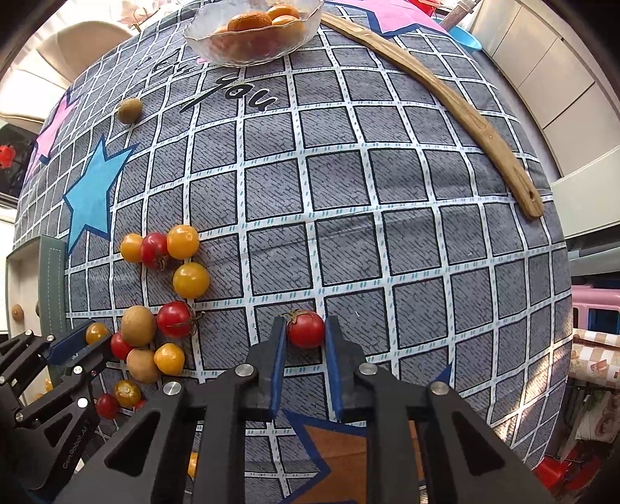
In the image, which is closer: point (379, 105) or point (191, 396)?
point (191, 396)

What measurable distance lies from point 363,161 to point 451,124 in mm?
89

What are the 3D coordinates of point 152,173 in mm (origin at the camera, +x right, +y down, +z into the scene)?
(-115, -69, 144)

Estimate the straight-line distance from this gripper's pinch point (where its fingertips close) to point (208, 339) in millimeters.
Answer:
59

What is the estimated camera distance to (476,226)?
0.410 feet

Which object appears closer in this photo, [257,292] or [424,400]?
[424,400]

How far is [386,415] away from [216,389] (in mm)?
53

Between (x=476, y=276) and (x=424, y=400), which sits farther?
(x=476, y=276)

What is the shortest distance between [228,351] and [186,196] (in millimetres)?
102

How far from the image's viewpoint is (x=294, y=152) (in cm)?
13.7

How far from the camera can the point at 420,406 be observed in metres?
0.061

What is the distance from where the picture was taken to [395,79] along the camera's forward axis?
140 millimetres

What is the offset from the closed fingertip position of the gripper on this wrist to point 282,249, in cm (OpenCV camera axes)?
(-1.3, -4.5, 0.2)

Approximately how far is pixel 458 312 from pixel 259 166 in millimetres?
153

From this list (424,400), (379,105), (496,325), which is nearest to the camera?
(424,400)

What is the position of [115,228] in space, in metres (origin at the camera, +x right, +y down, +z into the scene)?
(-0.149, -0.029, 0.143)

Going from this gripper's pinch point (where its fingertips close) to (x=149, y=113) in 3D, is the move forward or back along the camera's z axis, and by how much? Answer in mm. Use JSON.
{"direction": "forward", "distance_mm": 24}

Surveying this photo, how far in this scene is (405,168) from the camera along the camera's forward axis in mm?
130

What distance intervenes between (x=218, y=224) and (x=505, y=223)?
19.2 centimetres

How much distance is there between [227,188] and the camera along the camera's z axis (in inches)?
5.38

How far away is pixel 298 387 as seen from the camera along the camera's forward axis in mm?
123

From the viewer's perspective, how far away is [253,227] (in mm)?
133

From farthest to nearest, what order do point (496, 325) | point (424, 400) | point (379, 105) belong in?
point (379, 105) → point (496, 325) → point (424, 400)

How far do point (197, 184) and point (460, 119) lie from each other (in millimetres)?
198

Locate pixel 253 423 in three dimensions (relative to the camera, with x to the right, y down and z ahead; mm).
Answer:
(-32, 99, 122)

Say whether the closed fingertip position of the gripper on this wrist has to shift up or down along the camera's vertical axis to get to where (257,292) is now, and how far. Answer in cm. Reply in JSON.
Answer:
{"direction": "up", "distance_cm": 2.1}

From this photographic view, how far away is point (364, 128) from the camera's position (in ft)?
0.448
